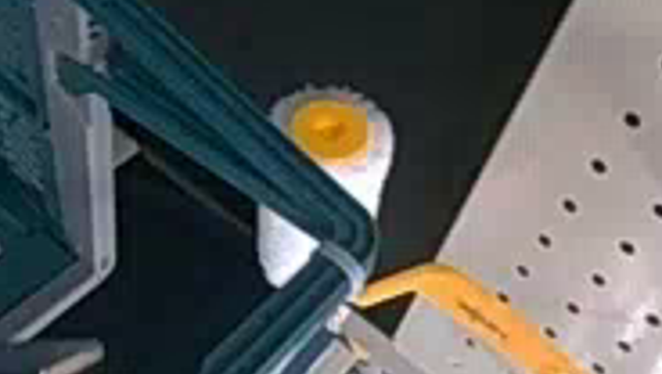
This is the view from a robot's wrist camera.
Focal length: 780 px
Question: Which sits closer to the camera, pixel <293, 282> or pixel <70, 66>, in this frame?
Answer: Pixel <293, 282>

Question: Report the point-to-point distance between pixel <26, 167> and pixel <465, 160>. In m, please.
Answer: Roughly 0.189 m

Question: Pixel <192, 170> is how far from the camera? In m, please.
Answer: Roughly 0.537 m

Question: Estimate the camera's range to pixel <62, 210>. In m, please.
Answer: Roughly 0.338 m

